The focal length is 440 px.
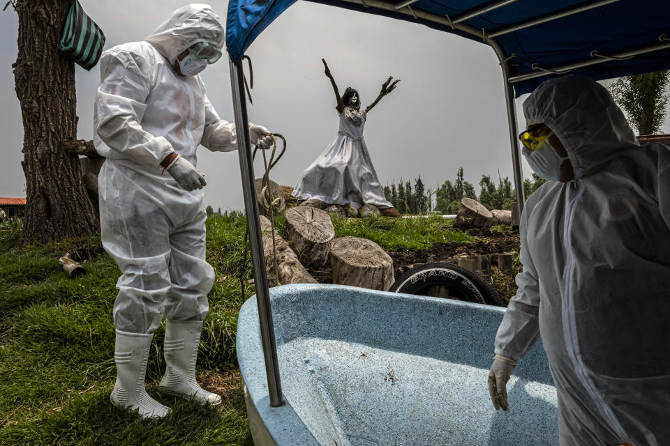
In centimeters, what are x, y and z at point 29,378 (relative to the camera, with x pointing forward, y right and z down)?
(263, -183, 93)

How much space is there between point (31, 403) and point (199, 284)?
1.18 metres

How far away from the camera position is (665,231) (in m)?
0.98

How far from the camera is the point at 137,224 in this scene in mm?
2037

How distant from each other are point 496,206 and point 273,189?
502 cm

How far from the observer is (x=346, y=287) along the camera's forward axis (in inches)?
98.6

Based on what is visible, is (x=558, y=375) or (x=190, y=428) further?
(x=190, y=428)

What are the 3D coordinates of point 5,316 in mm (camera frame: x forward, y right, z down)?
(3553, -2656, 758)

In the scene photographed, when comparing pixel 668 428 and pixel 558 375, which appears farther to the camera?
pixel 558 375

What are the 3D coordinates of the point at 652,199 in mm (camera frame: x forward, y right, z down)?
(989, 713, -53)

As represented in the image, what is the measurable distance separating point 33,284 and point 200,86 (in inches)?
122

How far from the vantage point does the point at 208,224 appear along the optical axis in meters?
5.89

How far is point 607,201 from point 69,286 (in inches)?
160

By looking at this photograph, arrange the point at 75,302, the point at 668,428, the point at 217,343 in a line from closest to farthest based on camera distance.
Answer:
the point at 668,428 → the point at 217,343 → the point at 75,302

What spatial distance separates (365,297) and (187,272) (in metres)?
0.96

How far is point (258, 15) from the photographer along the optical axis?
1.17m

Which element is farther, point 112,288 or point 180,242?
point 112,288

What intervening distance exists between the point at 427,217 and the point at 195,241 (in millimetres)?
6158

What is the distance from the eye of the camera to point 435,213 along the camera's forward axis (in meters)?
8.59

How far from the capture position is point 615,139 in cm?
107

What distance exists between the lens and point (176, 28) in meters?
2.11

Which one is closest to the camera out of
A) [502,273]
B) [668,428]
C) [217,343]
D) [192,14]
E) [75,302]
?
[668,428]

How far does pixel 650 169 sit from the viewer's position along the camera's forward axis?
39.6 inches
